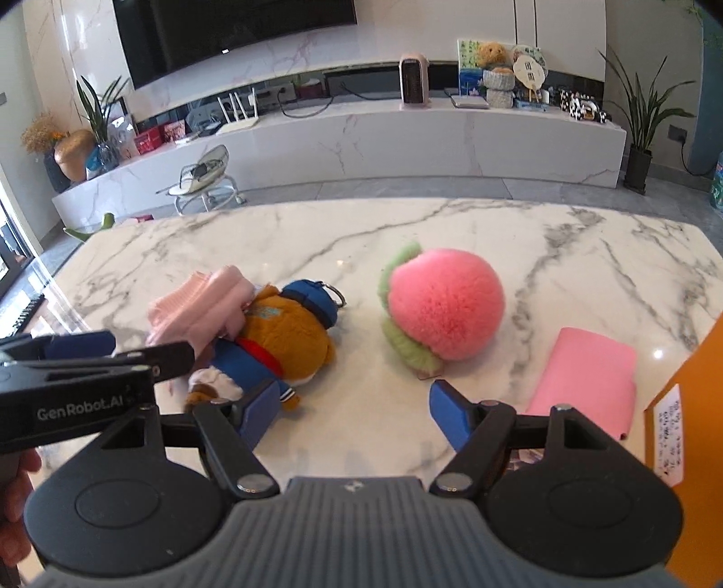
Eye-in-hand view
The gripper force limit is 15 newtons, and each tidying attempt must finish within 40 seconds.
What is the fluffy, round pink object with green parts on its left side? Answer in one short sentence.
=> It is a plush toy that looks like a peach.
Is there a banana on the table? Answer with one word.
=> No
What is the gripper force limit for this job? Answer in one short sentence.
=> The gripper force limit is 15 newtons.
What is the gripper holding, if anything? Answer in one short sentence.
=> The gripper is not holding anything.
Please report the distance between the lens and the plush bear at pixel (276,344). Report lengths in mm. Roughly is fine.
=> It's about 219mm away.
In this photo, does pixel (166,138) lie less than 640mm from the point the shot was taken from?
=> No.
